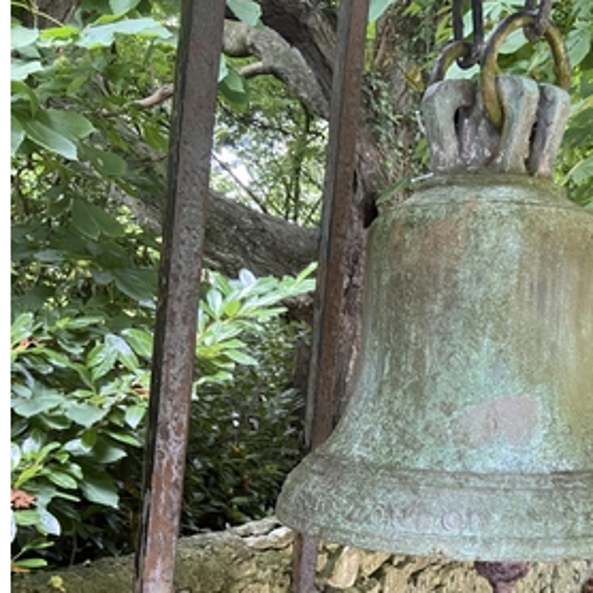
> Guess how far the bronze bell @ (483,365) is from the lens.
55.4 inches
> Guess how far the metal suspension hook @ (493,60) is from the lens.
52.0 inches
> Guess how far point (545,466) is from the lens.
53.9 inches
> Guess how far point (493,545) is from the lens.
51.1 inches
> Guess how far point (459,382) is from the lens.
55.2 inches
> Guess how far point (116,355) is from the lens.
79.2 inches
